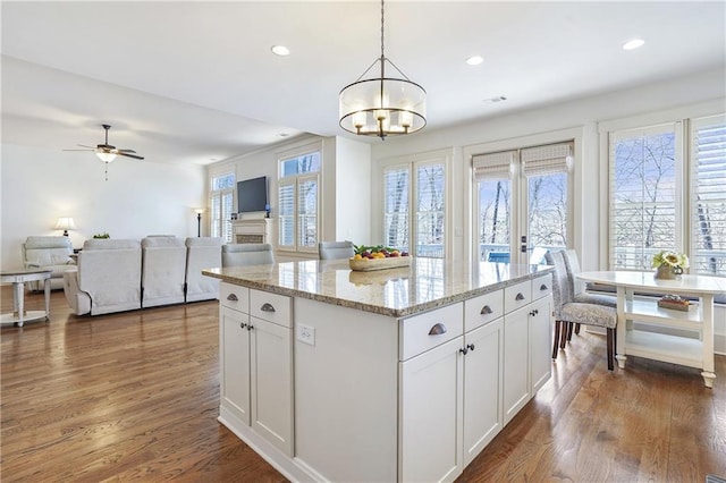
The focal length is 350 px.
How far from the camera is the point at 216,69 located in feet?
11.0

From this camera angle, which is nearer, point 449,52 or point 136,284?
point 449,52

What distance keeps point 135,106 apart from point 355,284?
191 inches

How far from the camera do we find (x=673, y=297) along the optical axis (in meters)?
3.12

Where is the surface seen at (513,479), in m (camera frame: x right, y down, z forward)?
(0.71, 1.12, 1.66)

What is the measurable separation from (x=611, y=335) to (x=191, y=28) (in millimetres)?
4227

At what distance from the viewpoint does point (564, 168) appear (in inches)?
168

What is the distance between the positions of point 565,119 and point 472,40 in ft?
6.90

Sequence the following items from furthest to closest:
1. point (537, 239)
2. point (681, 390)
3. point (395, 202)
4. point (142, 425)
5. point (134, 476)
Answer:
point (395, 202) → point (537, 239) → point (681, 390) → point (142, 425) → point (134, 476)

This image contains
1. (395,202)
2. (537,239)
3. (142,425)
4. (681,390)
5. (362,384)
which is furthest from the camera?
(395,202)

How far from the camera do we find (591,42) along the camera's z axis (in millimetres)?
2863

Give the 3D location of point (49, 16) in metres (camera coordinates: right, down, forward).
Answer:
(-2.25, -1.61, 2.52)

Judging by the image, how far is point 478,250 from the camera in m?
5.09

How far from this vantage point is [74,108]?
491 cm

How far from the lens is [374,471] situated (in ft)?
4.42

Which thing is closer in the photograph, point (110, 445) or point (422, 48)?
point (110, 445)

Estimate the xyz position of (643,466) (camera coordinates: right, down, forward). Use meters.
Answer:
(1.39, 1.12, 1.75)

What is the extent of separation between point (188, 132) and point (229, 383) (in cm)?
546

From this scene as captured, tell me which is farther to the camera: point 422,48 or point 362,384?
point 422,48

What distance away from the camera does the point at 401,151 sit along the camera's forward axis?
5926 millimetres

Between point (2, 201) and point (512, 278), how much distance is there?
366 inches

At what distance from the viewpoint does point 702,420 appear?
216cm

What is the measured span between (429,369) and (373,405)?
0.85 ft
